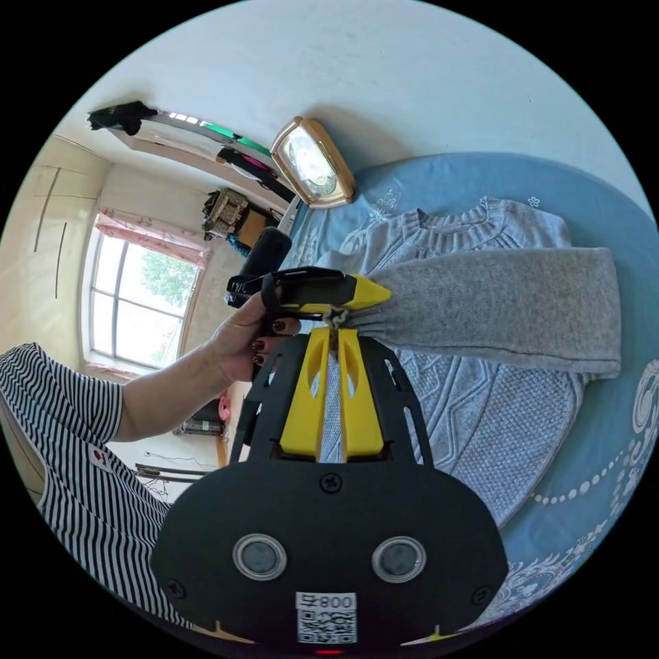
Prompt: Tell me the distance from the viewpoint to the surface at <209, 278>. Use millimetres.
Response: 2921 mm

Prompt: what's the gap in depth from the surface at <303, 180> to the surface at <217, 443>
Use millimetres.
Response: 2931 mm

Prompt: Report the depth value at the surface at <372, 418>. Use millimetres.
Response: 69 mm

